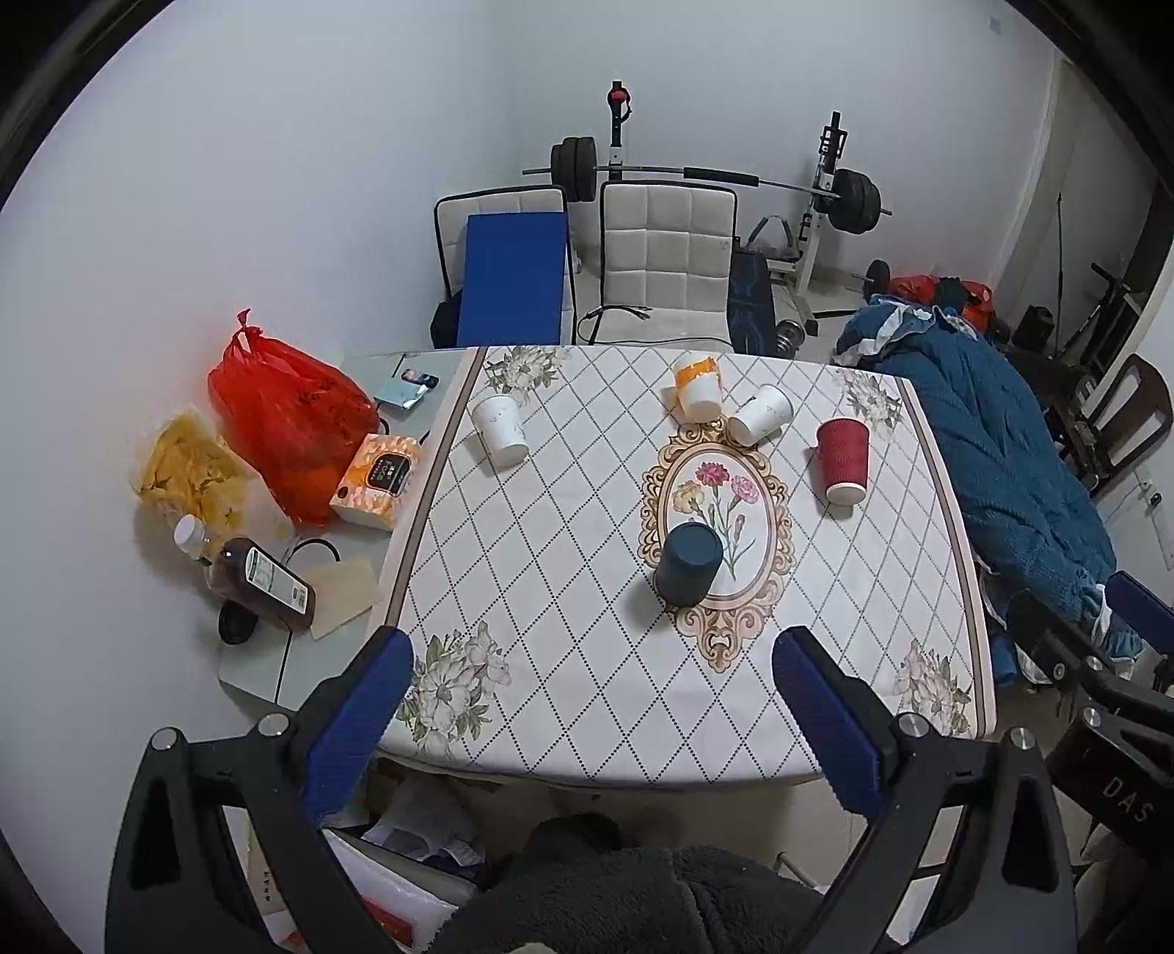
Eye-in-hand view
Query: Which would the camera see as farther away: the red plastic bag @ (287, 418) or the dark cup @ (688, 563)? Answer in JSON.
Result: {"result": "red plastic bag"}
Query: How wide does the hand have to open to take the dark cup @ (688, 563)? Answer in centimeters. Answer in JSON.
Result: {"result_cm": 6.3}
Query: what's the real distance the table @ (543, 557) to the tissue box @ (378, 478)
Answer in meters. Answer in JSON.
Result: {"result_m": 0.263}
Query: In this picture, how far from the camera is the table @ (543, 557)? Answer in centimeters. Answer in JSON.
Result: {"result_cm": 57.7}
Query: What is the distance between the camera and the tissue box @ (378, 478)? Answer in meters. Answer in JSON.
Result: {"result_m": 0.592}
